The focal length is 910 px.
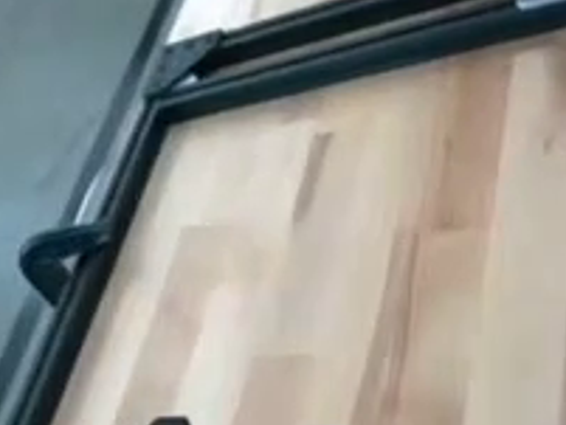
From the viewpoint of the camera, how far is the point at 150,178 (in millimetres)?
698

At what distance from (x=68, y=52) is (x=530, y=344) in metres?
2.629

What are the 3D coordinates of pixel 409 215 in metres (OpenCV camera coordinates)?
(0.072, 0.003, 0.551)

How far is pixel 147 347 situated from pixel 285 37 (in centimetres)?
27.3

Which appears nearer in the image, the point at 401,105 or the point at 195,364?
the point at 195,364

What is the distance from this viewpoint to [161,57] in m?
0.768

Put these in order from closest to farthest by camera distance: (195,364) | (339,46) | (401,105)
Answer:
(195,364), (401,105), (339,46)

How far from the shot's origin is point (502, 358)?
1.499 ft

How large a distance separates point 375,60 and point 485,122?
4.28 inches

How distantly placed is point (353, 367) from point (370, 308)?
1.53 inches

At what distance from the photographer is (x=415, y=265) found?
1.716ft

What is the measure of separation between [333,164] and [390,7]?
13.9cm

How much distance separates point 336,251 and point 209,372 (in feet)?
0.345

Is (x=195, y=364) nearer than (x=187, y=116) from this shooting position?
Yes

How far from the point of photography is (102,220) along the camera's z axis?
0.655 m

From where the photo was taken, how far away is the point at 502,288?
486mm

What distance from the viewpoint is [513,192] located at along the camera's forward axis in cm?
52.6

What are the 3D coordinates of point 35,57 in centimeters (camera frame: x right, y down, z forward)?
(-81.8, -50.6, 298.0)

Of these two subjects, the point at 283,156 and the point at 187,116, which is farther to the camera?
the point at 187,116

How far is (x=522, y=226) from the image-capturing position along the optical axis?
1.665 feet

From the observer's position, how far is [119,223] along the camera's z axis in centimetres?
66.5

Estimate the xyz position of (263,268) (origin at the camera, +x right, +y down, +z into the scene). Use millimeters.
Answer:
(-14, 36, 578)

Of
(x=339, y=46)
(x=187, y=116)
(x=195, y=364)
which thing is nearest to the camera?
(x=195, y=364)
